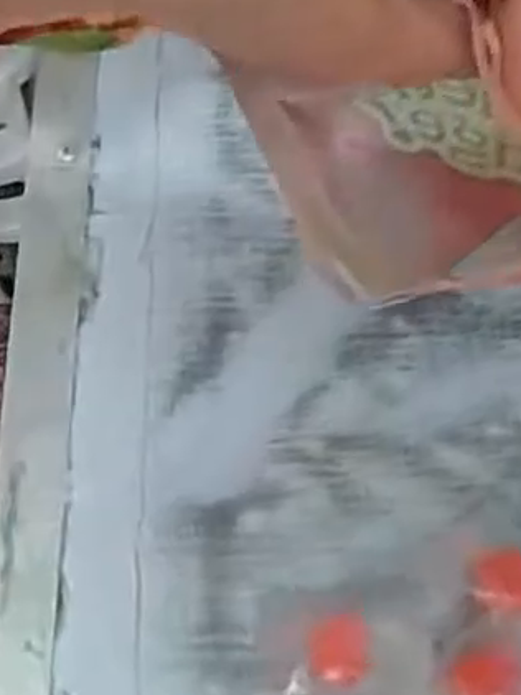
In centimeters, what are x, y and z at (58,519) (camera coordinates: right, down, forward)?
(-6.8, 5.8, 33.4)

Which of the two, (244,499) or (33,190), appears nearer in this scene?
(244,499)

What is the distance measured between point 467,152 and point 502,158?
0.037 feet

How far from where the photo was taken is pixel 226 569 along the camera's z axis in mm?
330

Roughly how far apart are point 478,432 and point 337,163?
0.346ft

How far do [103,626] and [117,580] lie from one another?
1.5 cm

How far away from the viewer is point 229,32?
0.690 ft

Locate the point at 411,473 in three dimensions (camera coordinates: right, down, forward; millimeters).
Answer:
(51, 43, 344)

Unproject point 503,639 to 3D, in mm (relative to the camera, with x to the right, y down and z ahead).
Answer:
(74, 89, 311)

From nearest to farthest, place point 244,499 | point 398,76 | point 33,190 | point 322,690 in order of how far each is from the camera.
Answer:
1. point 398,76
2. point 322,690
3. point 244,499
4. point 33,190

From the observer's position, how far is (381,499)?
34.1cm

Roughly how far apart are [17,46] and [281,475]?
21.2 centimetres

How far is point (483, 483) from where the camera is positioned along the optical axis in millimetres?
344

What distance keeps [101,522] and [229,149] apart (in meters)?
0.15

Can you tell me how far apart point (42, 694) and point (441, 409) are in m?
0.16

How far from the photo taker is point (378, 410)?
1.155ft

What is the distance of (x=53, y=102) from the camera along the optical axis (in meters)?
0.40

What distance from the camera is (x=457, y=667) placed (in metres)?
0.31

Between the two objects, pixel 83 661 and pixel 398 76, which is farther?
pixel 83 661

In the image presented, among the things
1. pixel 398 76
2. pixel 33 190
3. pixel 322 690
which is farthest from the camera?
pixel 33 190

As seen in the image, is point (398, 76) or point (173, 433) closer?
point (398, 76)

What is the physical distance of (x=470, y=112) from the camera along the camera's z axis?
29.2cm

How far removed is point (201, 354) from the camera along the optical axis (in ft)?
1.17
